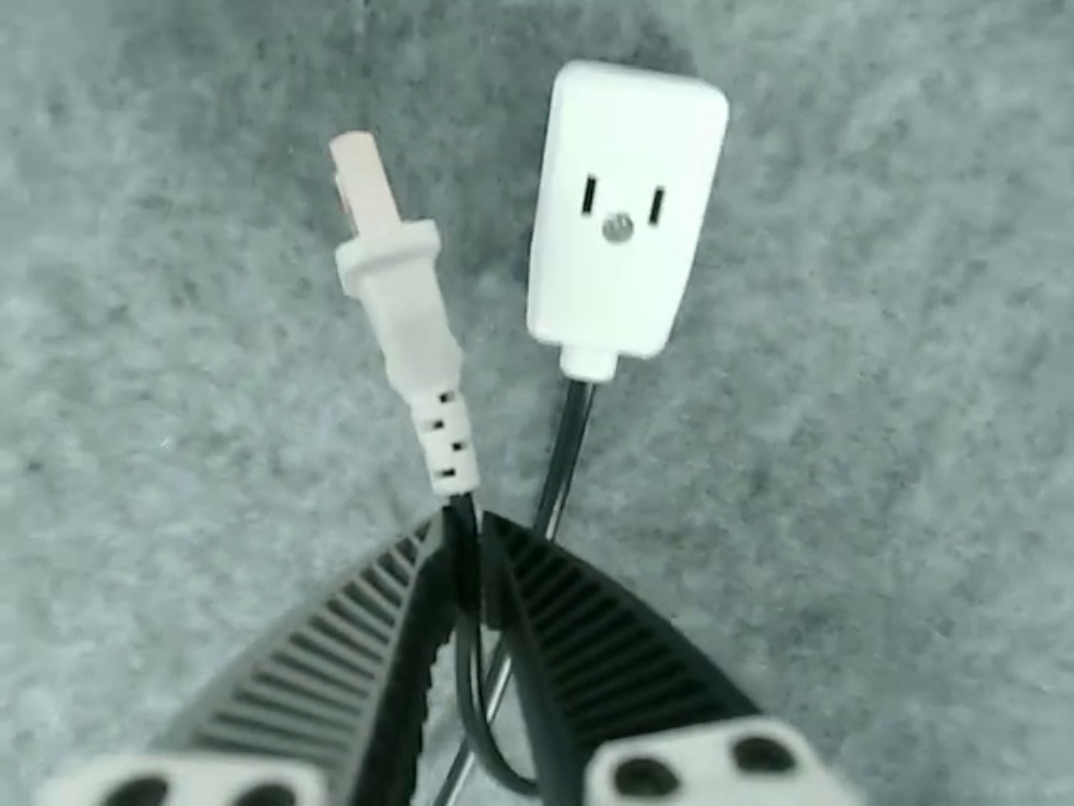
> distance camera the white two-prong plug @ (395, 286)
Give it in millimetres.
Roughly 112 millimetres.
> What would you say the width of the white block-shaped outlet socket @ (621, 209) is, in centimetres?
Roughly 3.0 centimetres.
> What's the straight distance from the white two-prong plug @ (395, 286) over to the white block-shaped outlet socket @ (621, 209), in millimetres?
Roughly 47 millimetres in a straight line.
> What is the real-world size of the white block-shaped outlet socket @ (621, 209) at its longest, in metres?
around 0.059 metres
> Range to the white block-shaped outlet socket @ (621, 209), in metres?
It's roughly 0.136 metres from the lens.
